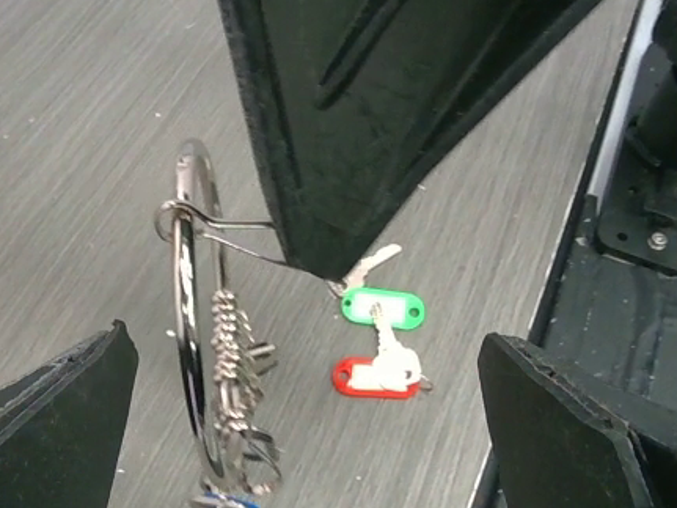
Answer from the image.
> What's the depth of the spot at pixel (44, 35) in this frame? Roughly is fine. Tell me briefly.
Roughly 484 millimeters from the viewpoint.
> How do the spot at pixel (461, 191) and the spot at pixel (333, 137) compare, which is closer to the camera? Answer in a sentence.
The spot at pixel (333, 137) is in front.
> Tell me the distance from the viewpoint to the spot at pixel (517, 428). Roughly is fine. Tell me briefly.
Somewhere near 119 millimeters.
